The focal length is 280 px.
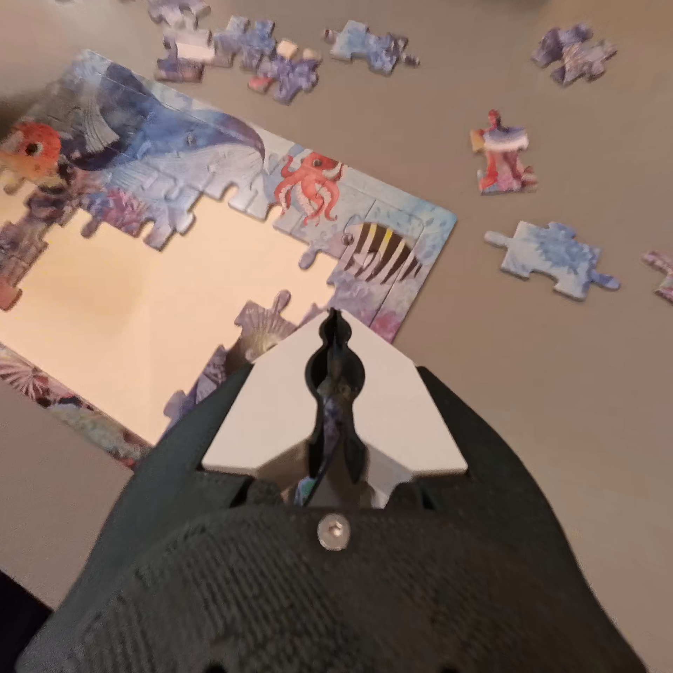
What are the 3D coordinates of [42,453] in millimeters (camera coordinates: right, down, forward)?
(-160, 63, 153)

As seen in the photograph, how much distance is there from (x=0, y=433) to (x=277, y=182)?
215 millimetres

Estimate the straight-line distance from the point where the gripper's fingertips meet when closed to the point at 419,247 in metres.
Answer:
0.065

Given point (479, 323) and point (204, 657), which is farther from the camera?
point (479, 323)

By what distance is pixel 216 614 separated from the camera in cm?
4.1

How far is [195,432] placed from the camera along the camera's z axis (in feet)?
0.236

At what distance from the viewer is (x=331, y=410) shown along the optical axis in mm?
150

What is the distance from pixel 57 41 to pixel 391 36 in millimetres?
255

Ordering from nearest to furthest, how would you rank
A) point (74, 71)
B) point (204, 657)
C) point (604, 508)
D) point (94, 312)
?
point (204, 657), point (604, 508), point (94, 312), point (74, 71)

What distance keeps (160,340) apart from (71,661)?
0.148 m

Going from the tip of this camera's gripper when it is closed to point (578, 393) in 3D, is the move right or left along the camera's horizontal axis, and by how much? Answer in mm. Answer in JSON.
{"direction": "right", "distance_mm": 126}

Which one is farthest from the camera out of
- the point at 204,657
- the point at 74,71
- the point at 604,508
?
the point at 74,71

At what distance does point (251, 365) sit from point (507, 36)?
0.941ft

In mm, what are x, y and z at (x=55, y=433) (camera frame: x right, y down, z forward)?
(-154, 53, 155)

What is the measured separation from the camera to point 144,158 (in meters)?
0.191

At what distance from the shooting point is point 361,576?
4.5cm

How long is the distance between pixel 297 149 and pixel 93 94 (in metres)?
0.159

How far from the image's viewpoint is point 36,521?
147 mm

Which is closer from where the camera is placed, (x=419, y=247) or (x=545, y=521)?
(x=545, y=521)

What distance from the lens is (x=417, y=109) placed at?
0.190 m

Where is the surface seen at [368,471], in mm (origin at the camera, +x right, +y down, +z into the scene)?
(8, 35, 73)

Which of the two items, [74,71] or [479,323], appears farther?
[74,71]

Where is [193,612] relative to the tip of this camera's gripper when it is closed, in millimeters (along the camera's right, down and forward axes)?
(-21, 55, -112)

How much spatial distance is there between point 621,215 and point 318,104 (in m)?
0.204

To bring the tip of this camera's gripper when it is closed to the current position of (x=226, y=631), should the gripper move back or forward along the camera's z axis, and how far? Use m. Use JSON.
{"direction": "back", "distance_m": 0.113}

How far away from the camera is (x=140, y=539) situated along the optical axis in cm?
5.2

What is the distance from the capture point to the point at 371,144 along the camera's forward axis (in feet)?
0.610
